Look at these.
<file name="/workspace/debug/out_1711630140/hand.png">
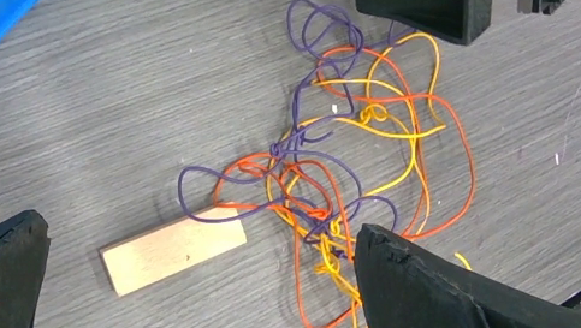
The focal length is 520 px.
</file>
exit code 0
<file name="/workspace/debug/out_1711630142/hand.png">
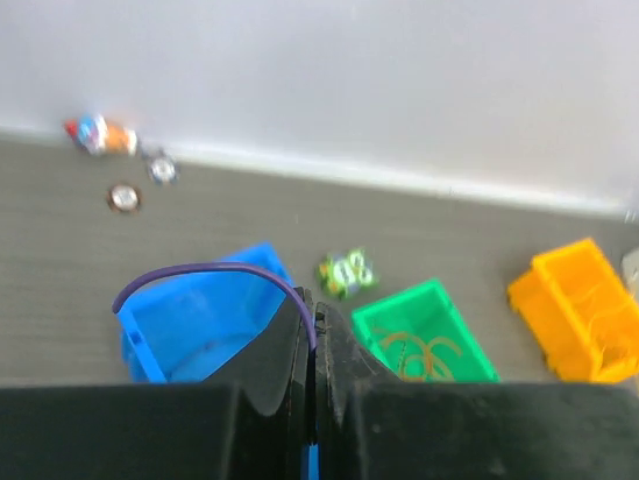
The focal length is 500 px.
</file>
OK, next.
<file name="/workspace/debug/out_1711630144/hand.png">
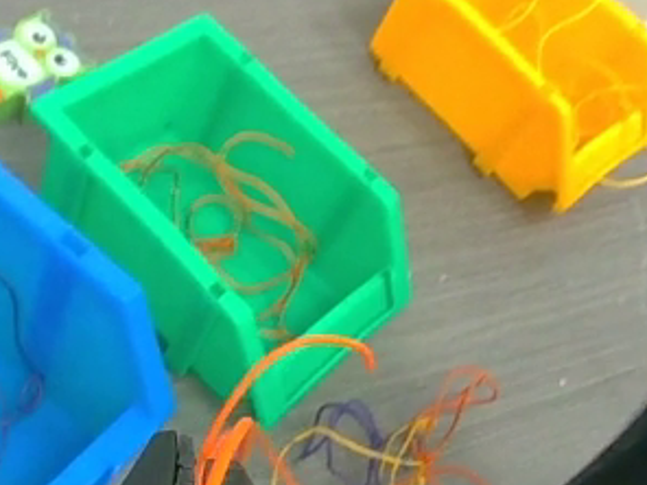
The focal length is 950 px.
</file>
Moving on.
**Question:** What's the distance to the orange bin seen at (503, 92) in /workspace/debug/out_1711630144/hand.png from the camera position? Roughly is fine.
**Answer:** It's about 595 mm away.

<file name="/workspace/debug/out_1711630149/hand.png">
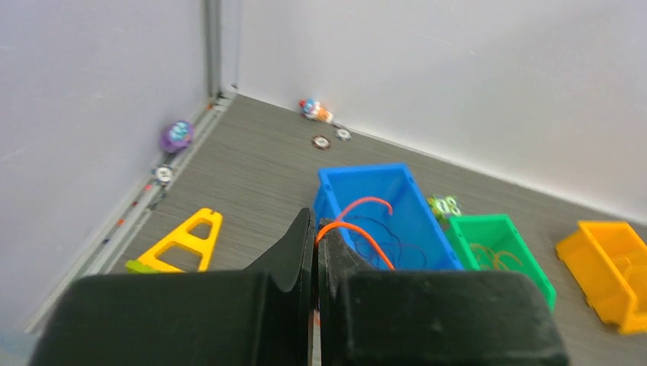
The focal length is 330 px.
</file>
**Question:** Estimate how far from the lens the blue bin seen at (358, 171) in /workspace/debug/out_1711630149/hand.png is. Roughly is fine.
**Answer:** 505 mm or so.

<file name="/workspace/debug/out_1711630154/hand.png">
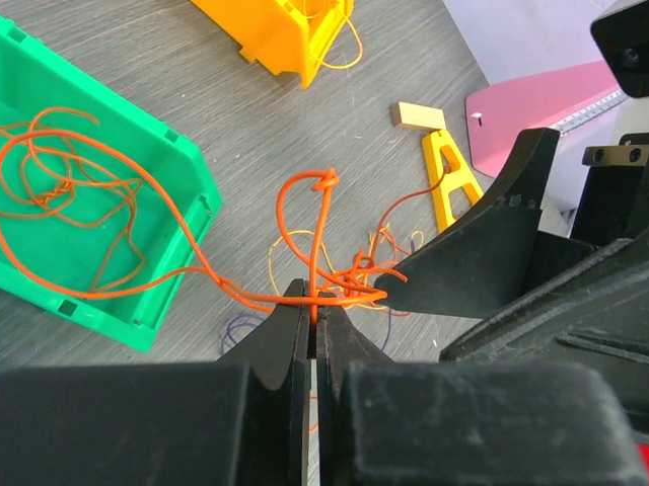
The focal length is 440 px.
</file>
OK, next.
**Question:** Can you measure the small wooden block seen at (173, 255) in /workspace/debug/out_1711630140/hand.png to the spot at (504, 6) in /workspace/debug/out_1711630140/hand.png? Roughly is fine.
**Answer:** About 298 mm.

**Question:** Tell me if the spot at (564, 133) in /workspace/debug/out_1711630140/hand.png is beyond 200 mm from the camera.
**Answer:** Yes.

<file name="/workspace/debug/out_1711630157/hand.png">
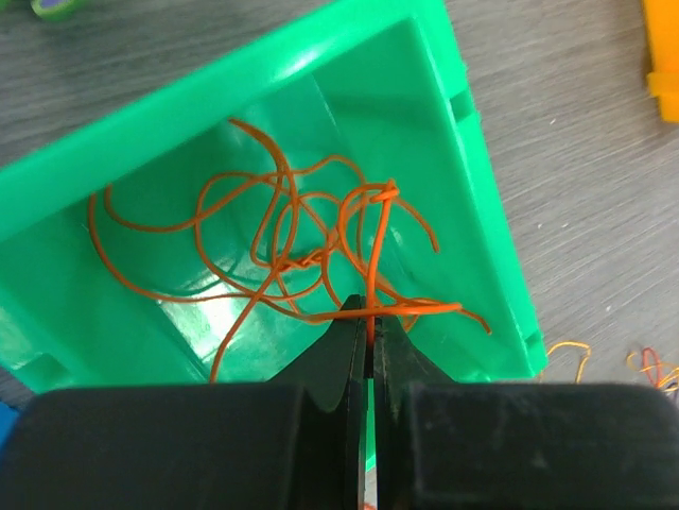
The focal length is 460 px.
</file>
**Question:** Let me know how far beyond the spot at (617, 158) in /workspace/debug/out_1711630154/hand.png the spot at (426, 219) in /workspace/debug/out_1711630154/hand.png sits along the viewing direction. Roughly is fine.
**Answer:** My estimate is 312 mm.

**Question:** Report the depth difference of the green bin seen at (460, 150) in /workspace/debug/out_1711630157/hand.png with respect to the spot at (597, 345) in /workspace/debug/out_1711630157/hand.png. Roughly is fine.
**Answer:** Around -199 mm, I think.

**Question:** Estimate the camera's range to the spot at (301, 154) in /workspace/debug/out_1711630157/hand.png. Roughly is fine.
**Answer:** 181 mm, roughly.

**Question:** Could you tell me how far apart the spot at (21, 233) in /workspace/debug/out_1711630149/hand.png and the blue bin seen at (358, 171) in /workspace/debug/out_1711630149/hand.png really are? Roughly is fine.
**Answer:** That's roughly 425 mm.

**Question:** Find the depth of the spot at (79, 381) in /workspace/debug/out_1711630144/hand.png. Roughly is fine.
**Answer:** I'd estimate 404 mm.

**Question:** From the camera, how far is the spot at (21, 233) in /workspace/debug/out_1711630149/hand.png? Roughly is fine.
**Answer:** Somewhere near 369 mm.

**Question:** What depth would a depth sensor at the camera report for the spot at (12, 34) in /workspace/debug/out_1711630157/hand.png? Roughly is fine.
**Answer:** Roughly 140 mm.

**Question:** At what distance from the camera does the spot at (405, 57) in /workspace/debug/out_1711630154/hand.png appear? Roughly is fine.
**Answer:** Approximately 528 mm.

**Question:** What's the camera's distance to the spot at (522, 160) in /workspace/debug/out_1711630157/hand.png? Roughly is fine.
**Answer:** Somewhere near 233 mm.

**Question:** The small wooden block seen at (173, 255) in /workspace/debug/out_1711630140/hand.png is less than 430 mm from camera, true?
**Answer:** Yes.

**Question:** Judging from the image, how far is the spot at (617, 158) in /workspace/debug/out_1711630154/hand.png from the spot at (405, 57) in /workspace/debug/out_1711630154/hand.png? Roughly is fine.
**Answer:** approx 391 mm

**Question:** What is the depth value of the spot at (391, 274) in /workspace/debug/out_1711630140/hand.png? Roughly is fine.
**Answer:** 123 mm from the camera.

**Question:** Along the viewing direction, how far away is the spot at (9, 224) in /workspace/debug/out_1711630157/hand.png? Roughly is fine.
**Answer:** Looks like 90 mm.

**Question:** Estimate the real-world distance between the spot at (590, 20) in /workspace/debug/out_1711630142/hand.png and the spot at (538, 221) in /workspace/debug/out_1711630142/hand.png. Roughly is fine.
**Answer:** About 325 mm.

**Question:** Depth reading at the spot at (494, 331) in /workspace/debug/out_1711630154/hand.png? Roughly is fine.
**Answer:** I'd say 127 mm.

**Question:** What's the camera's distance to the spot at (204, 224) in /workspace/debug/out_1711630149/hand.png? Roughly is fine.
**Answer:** Around 509 mm.

